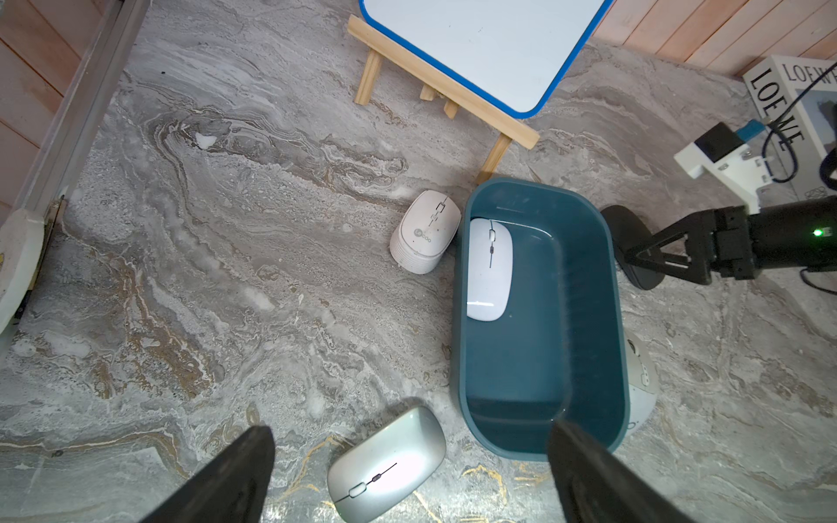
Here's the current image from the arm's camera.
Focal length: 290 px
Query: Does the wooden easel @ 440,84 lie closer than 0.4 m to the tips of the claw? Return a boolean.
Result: true
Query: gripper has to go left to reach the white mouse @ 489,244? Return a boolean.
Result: false
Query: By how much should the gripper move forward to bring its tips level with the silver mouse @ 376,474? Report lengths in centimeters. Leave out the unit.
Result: 8.8
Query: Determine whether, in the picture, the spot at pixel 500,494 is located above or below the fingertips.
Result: below
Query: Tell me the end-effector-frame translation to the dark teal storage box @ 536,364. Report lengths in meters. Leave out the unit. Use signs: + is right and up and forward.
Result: (0.135, -0.146, 0.177)
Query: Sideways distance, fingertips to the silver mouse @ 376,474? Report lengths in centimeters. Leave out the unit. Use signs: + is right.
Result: -3.2
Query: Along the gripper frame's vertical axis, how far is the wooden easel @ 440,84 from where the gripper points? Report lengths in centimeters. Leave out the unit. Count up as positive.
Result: 10.7
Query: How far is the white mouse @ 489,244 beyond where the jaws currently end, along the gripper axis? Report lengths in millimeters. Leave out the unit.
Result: 224
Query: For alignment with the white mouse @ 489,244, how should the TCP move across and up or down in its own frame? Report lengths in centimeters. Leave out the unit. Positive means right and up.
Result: (8.2, -3.4)
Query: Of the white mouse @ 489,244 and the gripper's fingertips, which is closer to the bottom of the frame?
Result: the gripper's fingertips
